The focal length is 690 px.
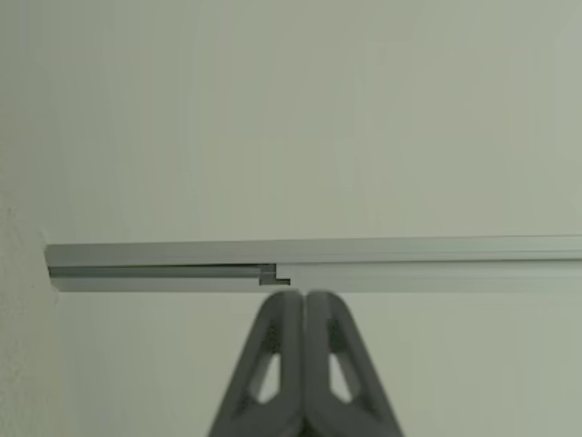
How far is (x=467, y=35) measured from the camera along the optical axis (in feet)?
1.903

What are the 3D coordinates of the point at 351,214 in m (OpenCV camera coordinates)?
(0.059, -0.003, 0.652)

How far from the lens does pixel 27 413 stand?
0.386 meters

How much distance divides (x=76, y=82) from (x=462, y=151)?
345 mm

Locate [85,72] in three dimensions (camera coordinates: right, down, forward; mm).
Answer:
(-176, -125, 616)

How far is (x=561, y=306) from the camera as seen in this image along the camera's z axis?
68.4 cm

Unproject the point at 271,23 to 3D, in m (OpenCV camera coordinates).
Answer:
(-0.014, -0.161, 0.588)

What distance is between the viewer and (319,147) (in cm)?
62.4

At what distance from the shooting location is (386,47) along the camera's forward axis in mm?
589

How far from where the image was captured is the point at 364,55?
0.593 meters

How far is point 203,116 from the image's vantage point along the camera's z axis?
619mm

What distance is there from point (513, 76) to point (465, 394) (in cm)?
33.4

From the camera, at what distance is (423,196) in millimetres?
635

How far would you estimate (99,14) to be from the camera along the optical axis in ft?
1.956
